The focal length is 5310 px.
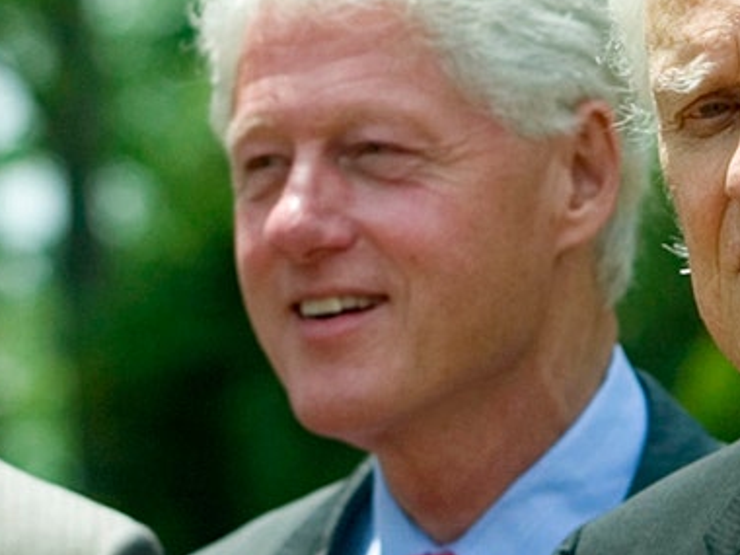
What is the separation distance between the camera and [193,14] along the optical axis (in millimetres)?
9633

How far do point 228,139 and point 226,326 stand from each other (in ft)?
45.1

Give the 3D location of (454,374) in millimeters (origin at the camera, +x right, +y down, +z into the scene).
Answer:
(132, 151, 8258)

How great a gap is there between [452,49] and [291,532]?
3.14 ft

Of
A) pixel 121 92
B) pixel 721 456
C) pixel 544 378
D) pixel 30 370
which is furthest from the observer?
pixel 30 370

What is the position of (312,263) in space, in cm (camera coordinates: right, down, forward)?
(-9, -2, 829)

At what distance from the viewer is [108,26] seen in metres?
55.5

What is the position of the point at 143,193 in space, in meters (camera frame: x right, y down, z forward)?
(-2.35, -0.87, 55.05)

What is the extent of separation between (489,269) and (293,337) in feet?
1.08

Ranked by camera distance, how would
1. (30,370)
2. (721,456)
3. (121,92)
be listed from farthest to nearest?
(30,370) > (121,92) > (721,456)

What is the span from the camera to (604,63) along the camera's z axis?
8648mm

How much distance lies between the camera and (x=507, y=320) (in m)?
8.40

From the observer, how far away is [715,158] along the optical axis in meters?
6.32

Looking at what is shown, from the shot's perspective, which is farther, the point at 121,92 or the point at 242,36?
the point at 121,92

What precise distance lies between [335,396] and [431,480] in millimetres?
262

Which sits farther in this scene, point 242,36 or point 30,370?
point 30,370

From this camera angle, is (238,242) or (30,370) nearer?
(238,242)

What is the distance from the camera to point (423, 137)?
8.25 metres

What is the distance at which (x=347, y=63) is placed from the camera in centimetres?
826

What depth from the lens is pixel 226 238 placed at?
23.1m

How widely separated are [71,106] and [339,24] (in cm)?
3666

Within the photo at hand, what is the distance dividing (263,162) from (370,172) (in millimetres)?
265

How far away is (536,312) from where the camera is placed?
27.9ft
